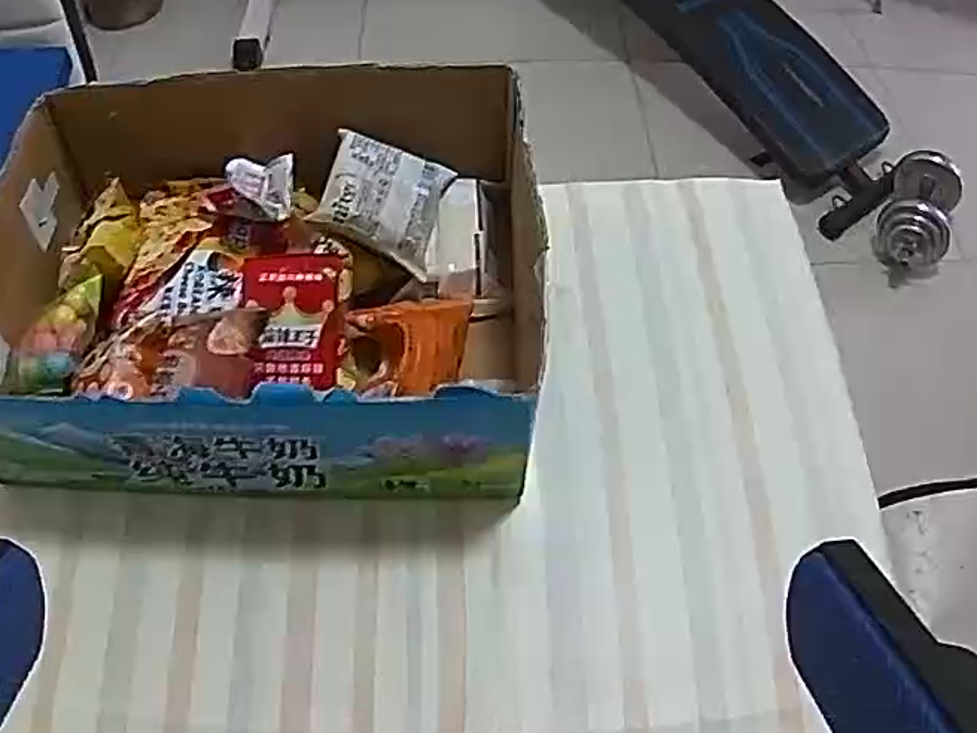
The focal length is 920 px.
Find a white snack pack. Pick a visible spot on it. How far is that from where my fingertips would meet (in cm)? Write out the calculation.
Where the fingertips would meet: pixel (421, 534), depth ≈ 12.9 cm
White snack pack: pixel (382, 197), depth ≈ 56.6 cm
Forward = object depth − fingertip depth = 56.6 − 12.9 = 43.7 cm
Right of the fingertips ≈ -2.1 cm
Down from the fingertips ≈ -8.8 cm
Distance = √(forward² + right² + down²) = √(43.7² + (-2.1)² + (-8.8)²) = 44.6 cm
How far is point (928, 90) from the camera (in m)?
1.815
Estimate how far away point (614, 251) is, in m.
0.625
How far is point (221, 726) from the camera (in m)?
0.435
